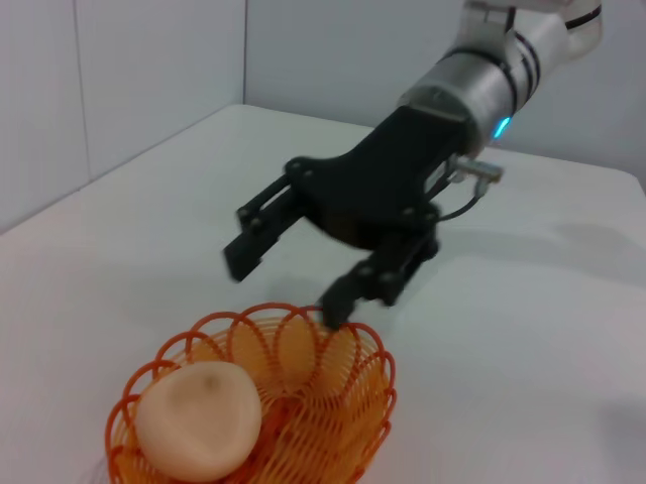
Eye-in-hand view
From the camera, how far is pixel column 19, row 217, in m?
0.546 m
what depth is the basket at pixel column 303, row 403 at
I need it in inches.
14.4 in
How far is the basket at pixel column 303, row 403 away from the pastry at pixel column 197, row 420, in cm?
8.0 cm
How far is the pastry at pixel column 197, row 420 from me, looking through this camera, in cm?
30.4 cm
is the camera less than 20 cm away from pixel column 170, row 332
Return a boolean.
False
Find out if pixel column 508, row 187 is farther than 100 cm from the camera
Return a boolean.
False
